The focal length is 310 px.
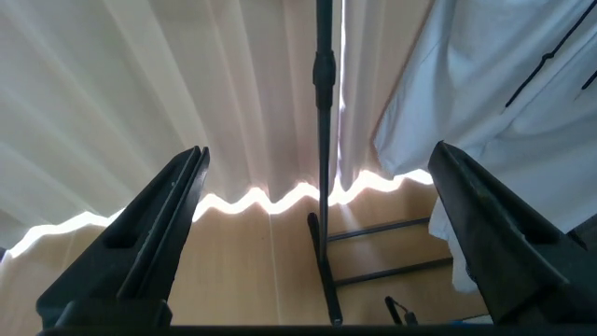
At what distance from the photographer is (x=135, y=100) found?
31.47 inches

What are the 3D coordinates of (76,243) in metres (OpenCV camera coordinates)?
(-0.892, 0.312, 1.233)

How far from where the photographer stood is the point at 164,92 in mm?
789

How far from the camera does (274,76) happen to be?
799 millimetres

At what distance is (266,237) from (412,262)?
0.526 meters

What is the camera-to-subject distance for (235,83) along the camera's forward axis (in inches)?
31.50

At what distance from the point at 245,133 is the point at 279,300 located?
0.563 metres

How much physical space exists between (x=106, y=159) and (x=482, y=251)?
106.1 cm

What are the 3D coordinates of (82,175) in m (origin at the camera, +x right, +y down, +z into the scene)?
(-0.696, 0.030, 0.994)

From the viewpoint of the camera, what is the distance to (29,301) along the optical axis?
3.658 ft

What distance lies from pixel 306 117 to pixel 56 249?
1154 millimetres

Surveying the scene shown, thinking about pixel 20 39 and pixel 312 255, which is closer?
pixel 20 39

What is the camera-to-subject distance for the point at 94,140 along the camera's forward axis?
0.877 metres

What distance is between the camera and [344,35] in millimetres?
689

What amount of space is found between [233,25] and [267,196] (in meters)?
0.713

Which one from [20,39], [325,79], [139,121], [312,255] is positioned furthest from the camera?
[312,255]

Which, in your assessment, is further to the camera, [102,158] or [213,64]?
[102,158]

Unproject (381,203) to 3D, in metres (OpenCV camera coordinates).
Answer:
(0.332, 0.141, 1.164)

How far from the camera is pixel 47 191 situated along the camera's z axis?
103.1 cm

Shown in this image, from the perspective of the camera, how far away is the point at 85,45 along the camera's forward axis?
65.6 centimetres

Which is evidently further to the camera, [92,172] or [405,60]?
[92,172]

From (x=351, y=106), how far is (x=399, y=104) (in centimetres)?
13.1

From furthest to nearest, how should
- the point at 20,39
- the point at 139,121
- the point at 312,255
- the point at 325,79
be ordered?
the point at 312,255, the point at 139,121, the point at 20,39, the point at 325,79
